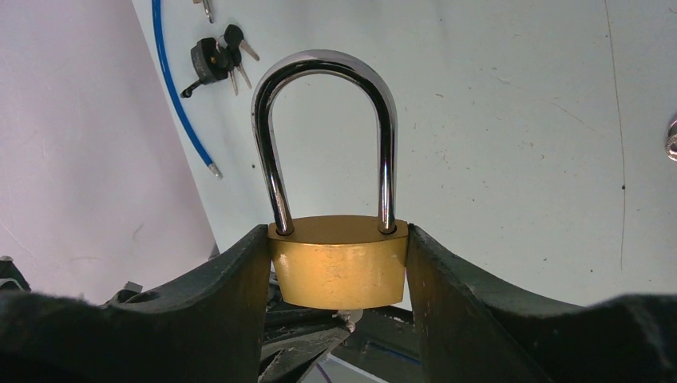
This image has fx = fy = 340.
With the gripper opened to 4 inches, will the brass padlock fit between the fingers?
Yep.
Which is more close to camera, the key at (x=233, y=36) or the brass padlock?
The brass padlock is nearer.
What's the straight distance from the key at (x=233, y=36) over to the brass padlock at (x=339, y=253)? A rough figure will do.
They're about 16 inches apart.
